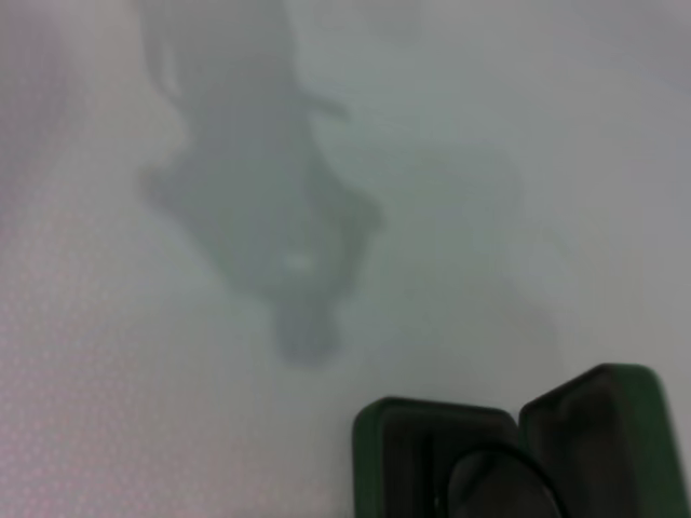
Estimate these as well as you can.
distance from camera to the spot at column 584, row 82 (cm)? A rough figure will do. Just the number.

43

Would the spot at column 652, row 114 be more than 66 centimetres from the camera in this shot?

no

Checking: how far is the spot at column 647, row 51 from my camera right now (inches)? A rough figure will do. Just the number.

20

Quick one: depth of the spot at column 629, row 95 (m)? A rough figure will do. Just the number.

0.46

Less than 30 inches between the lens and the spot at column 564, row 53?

yes

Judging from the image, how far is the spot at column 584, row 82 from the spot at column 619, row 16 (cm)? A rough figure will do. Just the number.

11

